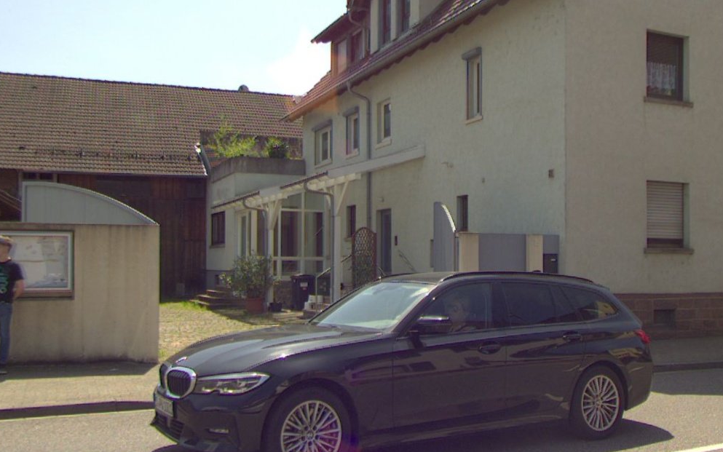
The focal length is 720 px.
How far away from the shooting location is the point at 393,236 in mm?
19693

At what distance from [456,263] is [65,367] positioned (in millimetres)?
6600

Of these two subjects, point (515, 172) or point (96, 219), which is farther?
point (515, 172)

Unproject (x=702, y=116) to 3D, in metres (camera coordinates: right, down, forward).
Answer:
(7.13, -2.18, 15.26)

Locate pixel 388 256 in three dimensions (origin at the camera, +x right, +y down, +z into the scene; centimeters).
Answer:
(74, 83, 1984)

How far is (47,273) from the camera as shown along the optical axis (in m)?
10.1

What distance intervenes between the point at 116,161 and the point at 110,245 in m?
18.9

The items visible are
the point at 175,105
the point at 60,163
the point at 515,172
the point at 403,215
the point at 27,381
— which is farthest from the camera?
the point at 175,105

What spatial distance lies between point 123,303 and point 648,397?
720cm

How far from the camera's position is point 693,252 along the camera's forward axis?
1503 cm

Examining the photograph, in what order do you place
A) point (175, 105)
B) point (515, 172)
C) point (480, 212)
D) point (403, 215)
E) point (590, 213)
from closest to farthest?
point (590, 213)
point (515, 172)
point (480, 212)
point (403, 215)
point (175, 105)

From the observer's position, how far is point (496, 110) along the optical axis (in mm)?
15503

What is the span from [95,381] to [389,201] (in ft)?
40.2

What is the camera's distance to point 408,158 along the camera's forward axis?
19.0 meters

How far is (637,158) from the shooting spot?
14.5 m

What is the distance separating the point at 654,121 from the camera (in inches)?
579

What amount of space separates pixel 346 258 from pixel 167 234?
36.2 ft

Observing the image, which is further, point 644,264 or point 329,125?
point 329,125

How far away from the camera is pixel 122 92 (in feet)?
111

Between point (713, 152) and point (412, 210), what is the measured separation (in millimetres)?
7071

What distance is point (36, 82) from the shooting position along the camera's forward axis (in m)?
32.8

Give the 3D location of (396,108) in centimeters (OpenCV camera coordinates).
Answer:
(94, -307, 1961)

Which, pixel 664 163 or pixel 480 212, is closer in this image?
pixel 664 163
